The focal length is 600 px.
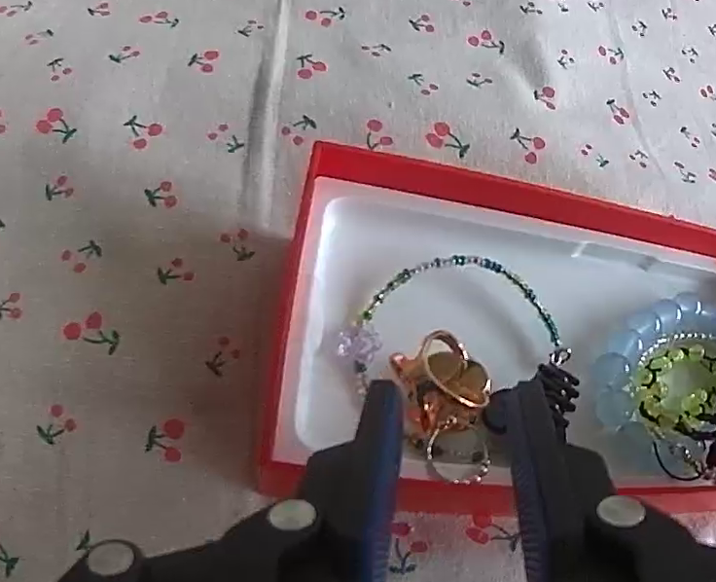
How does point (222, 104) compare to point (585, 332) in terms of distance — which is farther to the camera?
point (222, 104)

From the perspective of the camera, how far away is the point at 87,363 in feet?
0.570

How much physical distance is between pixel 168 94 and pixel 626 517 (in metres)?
0.217

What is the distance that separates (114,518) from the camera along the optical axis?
0.156m

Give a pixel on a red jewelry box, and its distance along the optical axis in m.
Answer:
(527,204), 0.180 m

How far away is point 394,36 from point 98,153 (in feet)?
0.472

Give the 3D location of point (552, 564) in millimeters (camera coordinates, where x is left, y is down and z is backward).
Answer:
(-24, 37, -71)

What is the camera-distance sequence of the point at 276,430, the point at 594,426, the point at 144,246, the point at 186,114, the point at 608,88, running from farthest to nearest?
the point at 608,88, the point at 186,114, the point at 144,246, the point at 594,426, the point at 276,430

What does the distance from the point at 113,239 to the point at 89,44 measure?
9.9 cm

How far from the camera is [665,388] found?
16.5cm

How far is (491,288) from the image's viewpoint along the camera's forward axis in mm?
176

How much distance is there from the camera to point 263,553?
0.074m

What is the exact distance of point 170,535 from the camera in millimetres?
158

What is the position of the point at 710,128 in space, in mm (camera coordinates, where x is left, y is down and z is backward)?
(-200, -92, -291)

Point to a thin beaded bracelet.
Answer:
(469, 268)

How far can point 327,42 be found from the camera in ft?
0.829

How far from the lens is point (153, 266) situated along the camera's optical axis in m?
0.193

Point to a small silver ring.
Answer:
(454, 462)

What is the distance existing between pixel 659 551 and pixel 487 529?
121 mm

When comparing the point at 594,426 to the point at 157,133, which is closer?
the point at 594,426
